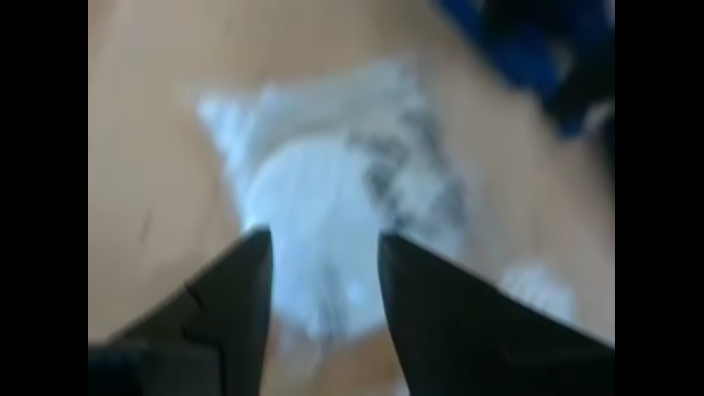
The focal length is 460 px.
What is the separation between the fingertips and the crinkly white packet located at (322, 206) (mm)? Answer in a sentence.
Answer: The distance separating the crinkly white packet located at (322, 206) from the fingertips is 49 mm.
